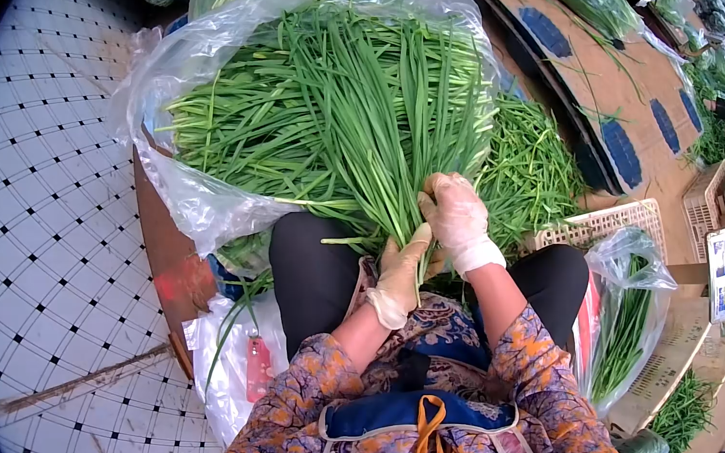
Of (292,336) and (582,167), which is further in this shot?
(582,167)

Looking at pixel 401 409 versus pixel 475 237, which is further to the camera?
pixel 475 237

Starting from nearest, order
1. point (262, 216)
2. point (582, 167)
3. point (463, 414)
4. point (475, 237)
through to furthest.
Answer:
point (463, 414) → point (475, 237) → point (262, 216) → point (582, 167)

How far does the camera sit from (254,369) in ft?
1.93

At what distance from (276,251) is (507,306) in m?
0.33

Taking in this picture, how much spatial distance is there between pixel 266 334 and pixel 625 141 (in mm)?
1137

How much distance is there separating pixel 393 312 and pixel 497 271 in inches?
5.36

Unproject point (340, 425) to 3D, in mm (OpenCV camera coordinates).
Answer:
(-26, 185, 233)

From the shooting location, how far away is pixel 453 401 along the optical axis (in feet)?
0.85

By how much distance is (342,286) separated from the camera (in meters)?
0.41

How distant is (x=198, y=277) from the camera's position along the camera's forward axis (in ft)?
2.65

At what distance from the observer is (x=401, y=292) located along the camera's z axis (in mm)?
363

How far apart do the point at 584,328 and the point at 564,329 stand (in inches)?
8.43

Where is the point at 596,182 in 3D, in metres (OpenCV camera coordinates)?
(0.740, -0.150, 0.730)

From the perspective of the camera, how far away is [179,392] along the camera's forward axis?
2.234 feet

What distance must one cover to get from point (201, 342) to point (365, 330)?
0.47 meters

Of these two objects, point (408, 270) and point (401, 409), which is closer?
point (401, 409)

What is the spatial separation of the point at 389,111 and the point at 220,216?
0.27 metres

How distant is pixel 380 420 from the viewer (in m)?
0.23

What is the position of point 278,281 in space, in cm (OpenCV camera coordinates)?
(-12.8, 8.2, 43.3)

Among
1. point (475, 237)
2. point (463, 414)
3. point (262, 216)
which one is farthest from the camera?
point (262, 216)

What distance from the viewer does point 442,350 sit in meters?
0.41

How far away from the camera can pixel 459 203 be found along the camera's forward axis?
0.34 meters
